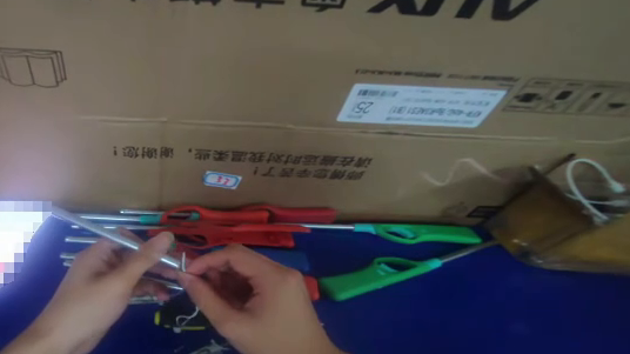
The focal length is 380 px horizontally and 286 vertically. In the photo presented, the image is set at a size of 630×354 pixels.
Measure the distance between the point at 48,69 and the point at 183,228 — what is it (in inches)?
9.75

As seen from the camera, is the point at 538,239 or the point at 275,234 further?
the point at 538,239

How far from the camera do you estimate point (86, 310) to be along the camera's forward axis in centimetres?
19.7

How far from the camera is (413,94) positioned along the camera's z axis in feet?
1.377

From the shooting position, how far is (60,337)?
0.592ft

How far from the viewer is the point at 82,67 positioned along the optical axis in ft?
0.981

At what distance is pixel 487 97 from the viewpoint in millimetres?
445

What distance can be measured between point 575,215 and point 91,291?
507 mm

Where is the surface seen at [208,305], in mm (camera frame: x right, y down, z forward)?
(-67, 114, 238)

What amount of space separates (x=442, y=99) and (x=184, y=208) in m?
0.297

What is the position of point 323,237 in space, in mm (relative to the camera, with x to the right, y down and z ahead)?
(11, 95, 476)

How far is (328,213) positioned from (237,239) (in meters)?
0.140

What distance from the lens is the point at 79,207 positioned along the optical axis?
0.414 meters

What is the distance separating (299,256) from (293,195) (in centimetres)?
10.3

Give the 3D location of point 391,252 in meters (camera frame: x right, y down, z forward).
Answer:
(0.086, 0.118, 0.487)

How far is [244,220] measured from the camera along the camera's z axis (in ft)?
1.491

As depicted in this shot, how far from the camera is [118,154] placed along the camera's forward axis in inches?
14.75

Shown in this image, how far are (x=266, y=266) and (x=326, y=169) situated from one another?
237 millimetres

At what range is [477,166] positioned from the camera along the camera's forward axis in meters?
0.522
